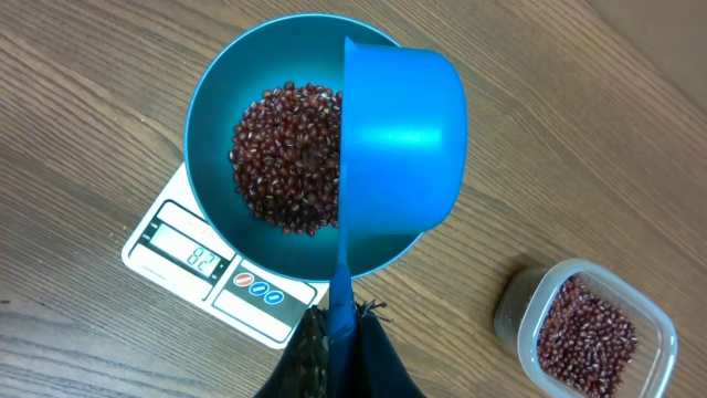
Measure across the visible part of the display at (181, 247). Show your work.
Actual size ≈ 5.2 cm
Edges: (156, 232), (215, 267)
Size in the image = sqrt((215 - 156)^2 + (267 - 232)^2) = 69 px
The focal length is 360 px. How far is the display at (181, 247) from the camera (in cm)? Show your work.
Depth = focal length * actual size / size in the image = 360 * 5.2 / 69 = 27.1 cm
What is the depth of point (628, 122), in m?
0.415
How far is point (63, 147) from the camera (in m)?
0.274
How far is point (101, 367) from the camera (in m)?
0.279
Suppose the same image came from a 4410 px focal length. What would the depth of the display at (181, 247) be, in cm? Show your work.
Depth = focal length * actual size / size in the image = 4410 * 5.2 / 69 = 332.3 cm
